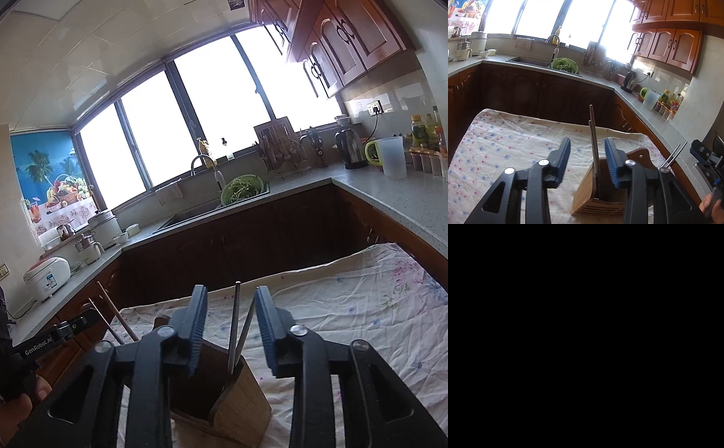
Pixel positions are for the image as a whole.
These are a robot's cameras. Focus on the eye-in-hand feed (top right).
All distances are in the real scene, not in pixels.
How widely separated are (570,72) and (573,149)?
3.341 feet

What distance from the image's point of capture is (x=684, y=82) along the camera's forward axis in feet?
2.856

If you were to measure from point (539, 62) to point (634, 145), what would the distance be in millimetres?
1336

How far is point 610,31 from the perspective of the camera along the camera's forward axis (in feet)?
5.004

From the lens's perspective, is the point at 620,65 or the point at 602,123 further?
the point at 620,65

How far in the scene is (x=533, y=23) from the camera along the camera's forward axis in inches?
49.77

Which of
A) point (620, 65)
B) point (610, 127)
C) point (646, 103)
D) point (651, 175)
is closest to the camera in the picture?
point (651, 175)

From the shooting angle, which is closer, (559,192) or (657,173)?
(657,173)

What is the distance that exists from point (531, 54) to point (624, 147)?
1.520 metres

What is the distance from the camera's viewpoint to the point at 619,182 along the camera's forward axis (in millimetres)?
64

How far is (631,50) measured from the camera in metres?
1.402

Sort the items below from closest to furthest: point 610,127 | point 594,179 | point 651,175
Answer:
point 651,175 < point 594,179 < point 610,127

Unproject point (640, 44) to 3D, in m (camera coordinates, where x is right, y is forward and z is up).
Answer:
(0.699, 1.233, 0.861)

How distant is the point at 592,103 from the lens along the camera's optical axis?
1.233 metres

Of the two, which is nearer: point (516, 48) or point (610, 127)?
point (610, 127)

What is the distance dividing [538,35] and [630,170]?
189.2 centimetres

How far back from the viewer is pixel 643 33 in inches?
45.55

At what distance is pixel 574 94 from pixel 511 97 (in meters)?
0.653

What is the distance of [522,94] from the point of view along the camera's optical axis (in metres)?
1.041

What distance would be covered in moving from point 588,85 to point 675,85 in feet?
3.124

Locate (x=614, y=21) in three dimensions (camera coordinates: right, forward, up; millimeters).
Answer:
(449, 1438, 1432)

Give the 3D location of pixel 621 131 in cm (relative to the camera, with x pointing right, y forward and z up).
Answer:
(29.6, 94.4, -16.0)

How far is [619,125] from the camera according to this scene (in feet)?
3.243
